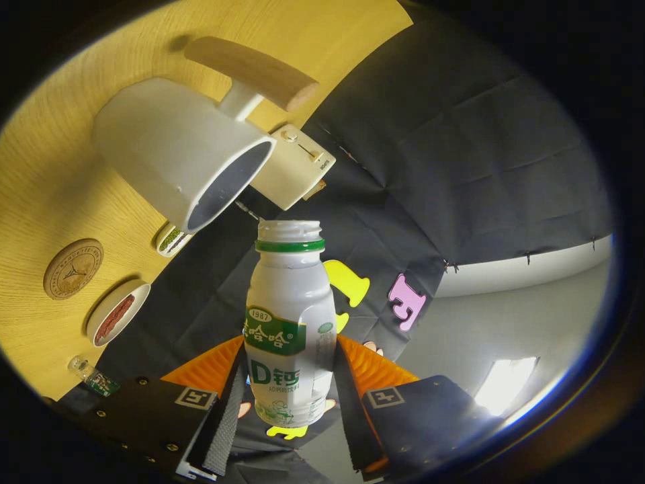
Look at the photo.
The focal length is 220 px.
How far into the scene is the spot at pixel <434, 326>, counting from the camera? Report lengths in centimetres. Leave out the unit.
229.2
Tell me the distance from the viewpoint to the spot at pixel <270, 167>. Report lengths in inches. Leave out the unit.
25.6
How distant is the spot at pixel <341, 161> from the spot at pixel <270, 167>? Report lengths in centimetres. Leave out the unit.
69.8
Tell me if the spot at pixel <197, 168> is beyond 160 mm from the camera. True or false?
False.
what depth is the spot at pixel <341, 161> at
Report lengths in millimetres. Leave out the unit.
1226
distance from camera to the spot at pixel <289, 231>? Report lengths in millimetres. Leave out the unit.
108
